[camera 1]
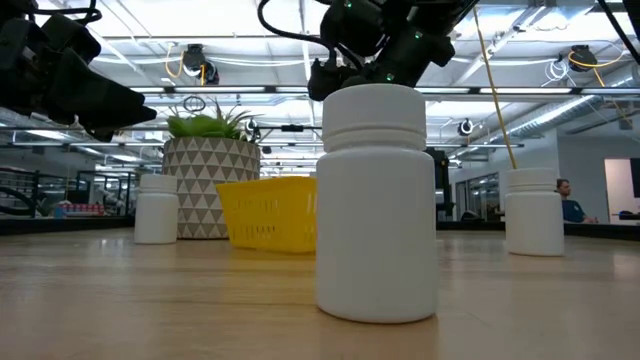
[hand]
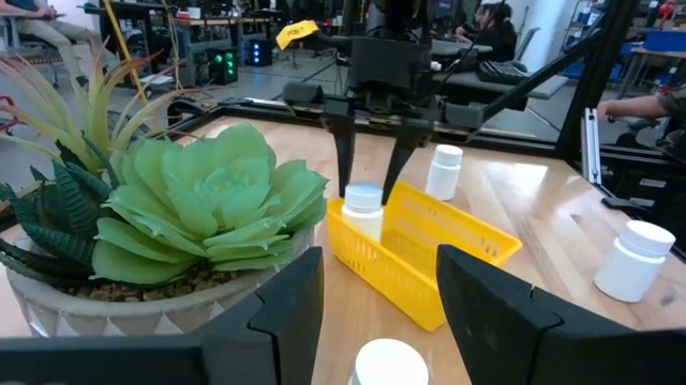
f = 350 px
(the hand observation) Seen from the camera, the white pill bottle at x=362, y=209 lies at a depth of thirty-one centimetres.
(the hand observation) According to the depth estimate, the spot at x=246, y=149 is eighteen centimetres from the camera.
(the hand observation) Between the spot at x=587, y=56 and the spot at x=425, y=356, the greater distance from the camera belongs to the spot at x=587, y=56.
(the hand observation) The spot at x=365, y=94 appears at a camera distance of thirty centimetres.
